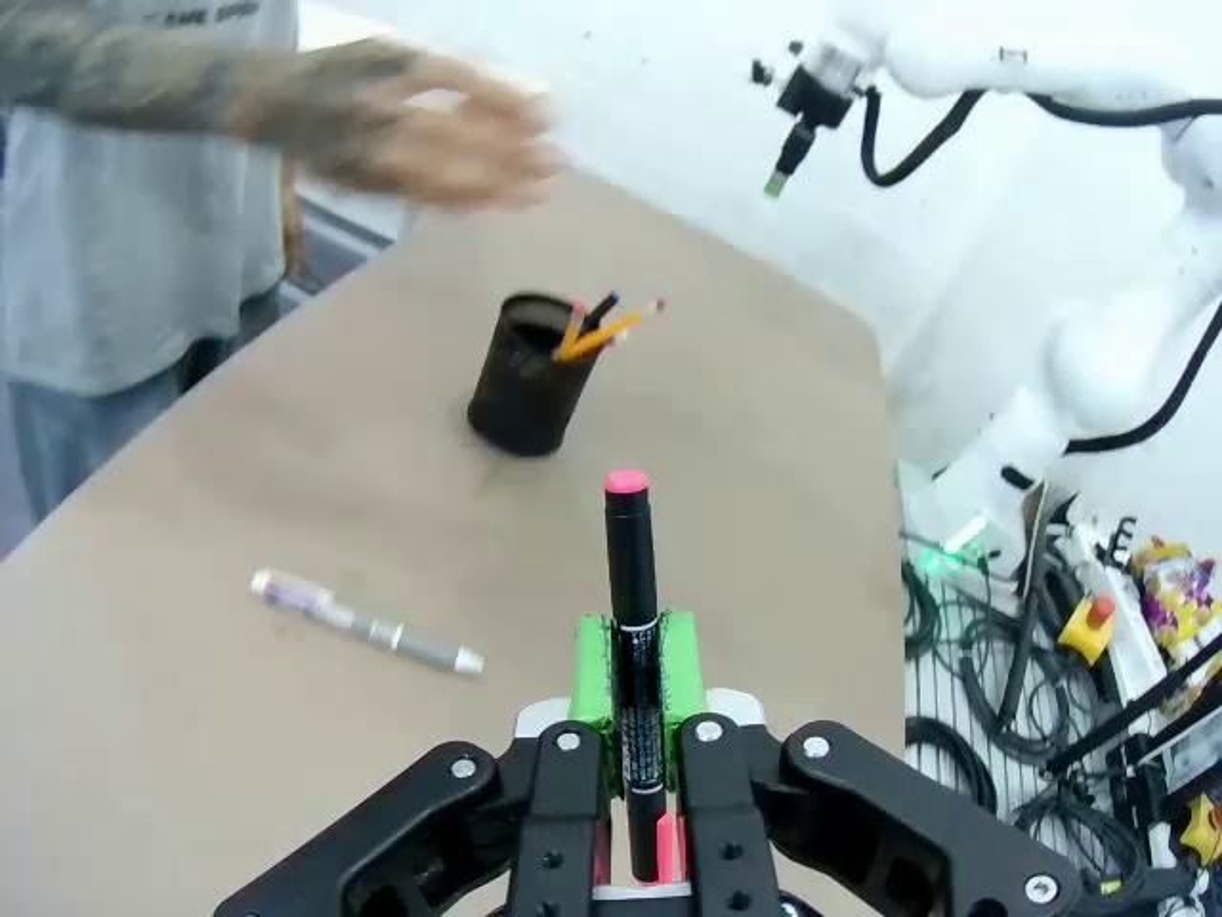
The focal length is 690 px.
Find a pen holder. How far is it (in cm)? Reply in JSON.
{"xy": [533, 375], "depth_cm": 48.0}
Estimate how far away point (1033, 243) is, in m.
1.605
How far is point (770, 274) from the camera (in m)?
0.995
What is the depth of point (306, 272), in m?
2.075
